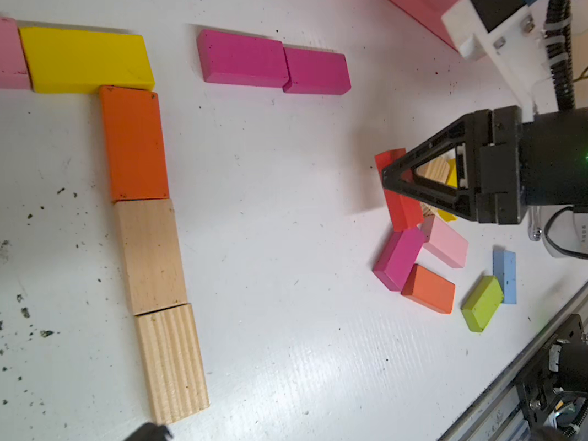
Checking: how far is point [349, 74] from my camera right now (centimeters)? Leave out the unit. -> 33.4
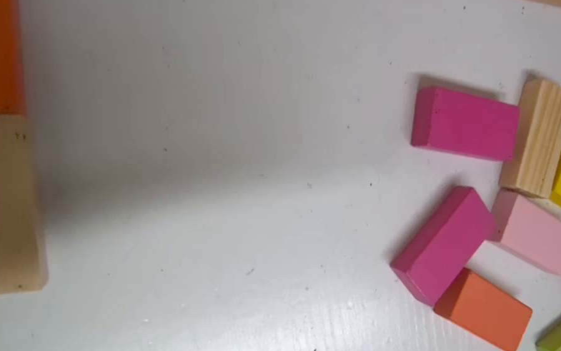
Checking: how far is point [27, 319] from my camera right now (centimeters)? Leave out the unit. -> 16.9
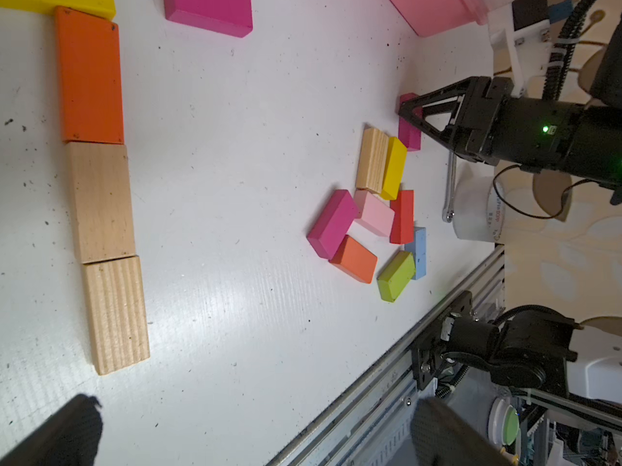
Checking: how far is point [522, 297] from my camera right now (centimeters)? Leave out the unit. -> 76.3
